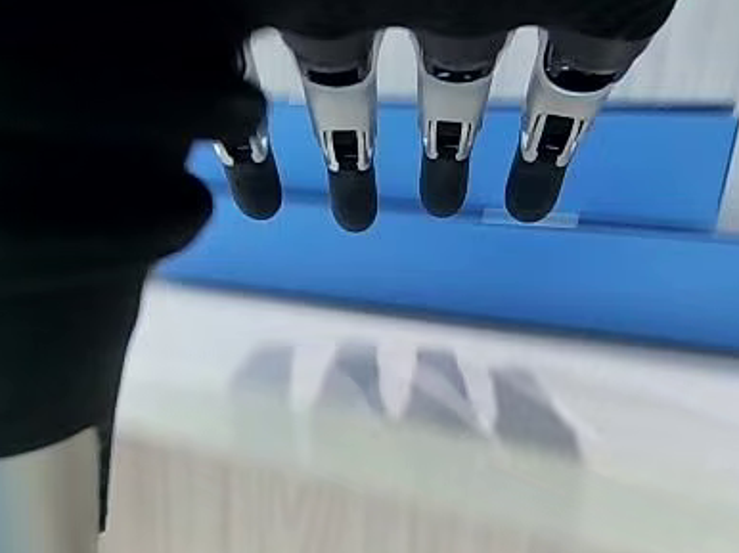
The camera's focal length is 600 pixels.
### Roughly how far is the point at (646,483) from the point at (640,527) in the actual scene, in centimetres? Leave out the unit.
1.0

### whether the point at (711,450) is farther from the viewer than the point at (408,389)
nope

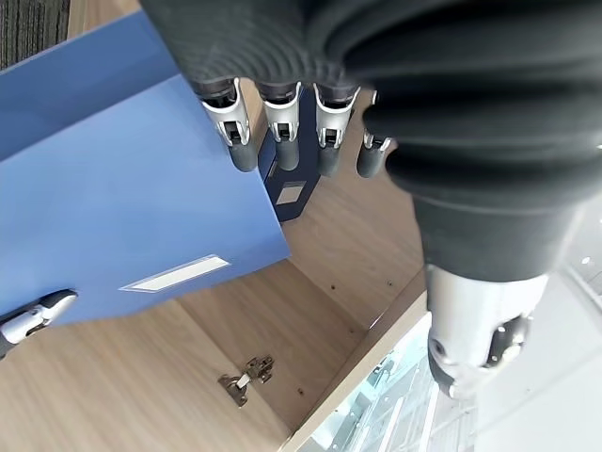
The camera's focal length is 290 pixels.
### Roughly how far is the point at (161,360) from the point at (36,104) in the actual scene, in centimetres? Leave out the unit.
44.5

### whether the point at (61,410) is farther from the viewer than the point at (360,313)
nope

